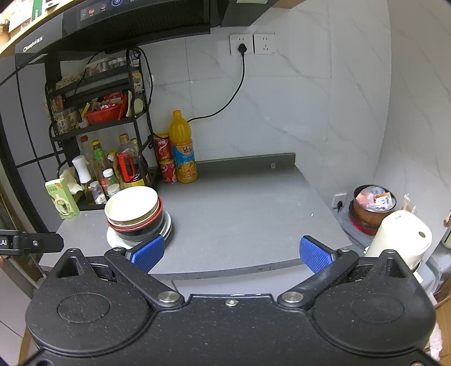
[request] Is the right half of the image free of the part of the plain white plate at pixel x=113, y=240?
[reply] Yes.
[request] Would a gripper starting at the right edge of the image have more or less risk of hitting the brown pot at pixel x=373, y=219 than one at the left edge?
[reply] More.
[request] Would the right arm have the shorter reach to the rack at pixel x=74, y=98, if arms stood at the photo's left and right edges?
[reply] No.
